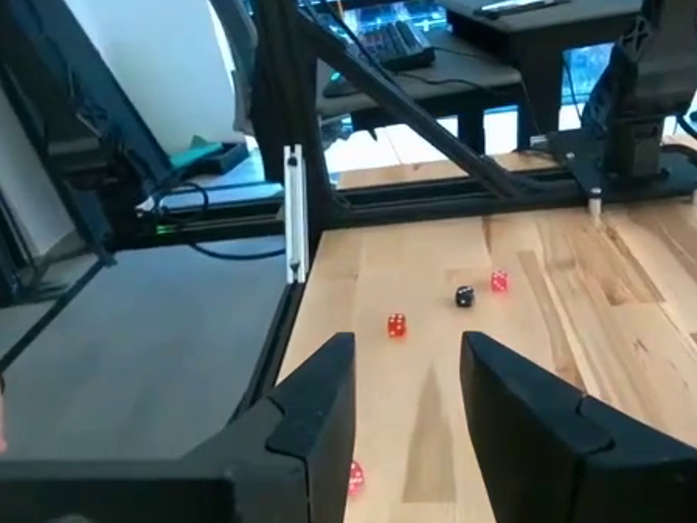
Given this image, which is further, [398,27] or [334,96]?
[398,27]

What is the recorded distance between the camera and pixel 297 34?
0.494 m

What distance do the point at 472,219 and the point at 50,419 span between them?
1590 millimetres

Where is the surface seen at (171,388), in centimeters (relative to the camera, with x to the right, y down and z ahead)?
(-56.6, 40.9, 162.9)

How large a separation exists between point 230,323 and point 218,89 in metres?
1.899

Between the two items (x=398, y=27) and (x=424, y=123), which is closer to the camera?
(x=424, y=123)

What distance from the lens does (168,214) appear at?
65.8 centimetres

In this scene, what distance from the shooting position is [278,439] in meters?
0.062

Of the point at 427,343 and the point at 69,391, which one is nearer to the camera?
the point at 427,343

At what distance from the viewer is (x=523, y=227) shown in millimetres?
535

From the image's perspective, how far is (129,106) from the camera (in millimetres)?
2846

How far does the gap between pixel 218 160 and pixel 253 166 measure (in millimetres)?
250

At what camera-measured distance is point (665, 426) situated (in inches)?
11.93

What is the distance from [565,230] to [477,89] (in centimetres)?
42.3

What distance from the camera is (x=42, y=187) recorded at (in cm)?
252.7

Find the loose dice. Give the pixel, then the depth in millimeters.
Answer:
(398, 325), 418 millimeters

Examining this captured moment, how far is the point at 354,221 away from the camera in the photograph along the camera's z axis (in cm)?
59.6

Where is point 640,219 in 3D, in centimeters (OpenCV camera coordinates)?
(30.5, -4.4, 51.0)
